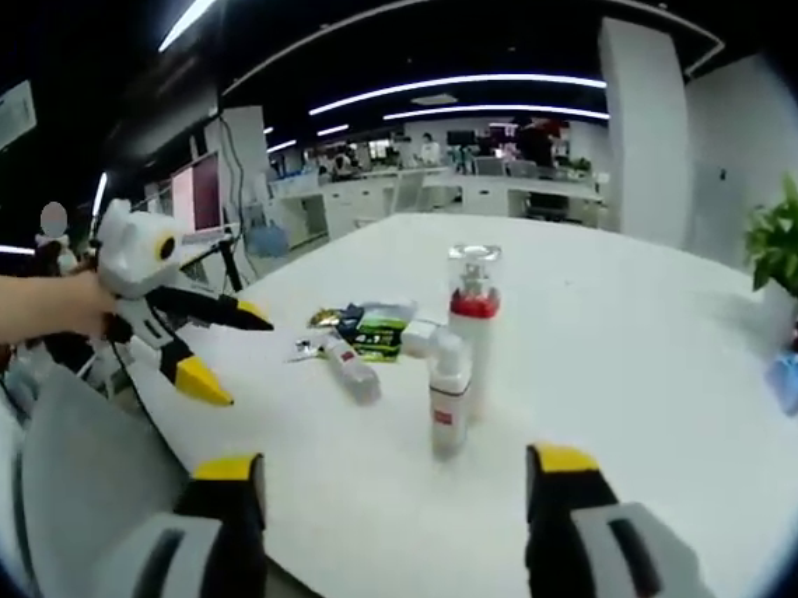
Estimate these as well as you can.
If a fog effect that thickens with distance were added to this image, which of the smaller white bottle @ (448,362) or the small bottle @ (359,378) would stay more clearly visible?
the smaller white bottle
Of the smaller white bottle @ (448,362) and the small bottle @ (359,378), is the small bottle @ (359,378) the one that isn't nearer the camera?
yes
